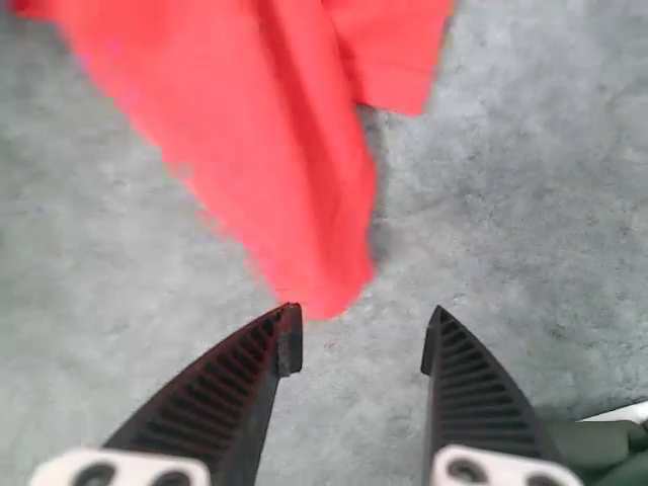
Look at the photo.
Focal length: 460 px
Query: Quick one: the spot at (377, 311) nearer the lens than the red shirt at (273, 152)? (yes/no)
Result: no
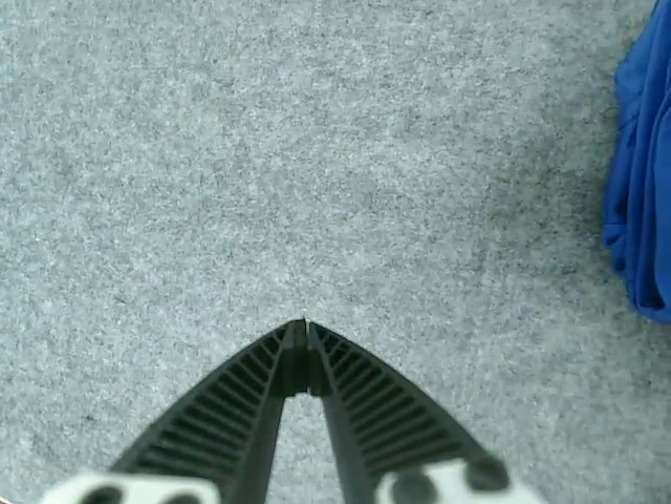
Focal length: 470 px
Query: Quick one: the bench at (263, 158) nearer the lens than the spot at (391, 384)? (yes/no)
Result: no
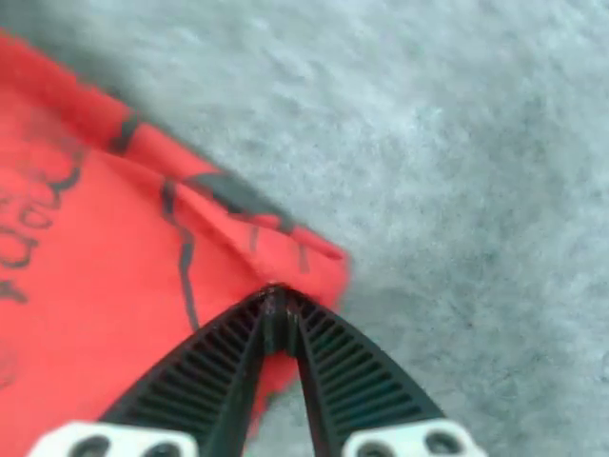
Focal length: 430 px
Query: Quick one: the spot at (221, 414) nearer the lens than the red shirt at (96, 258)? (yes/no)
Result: yes
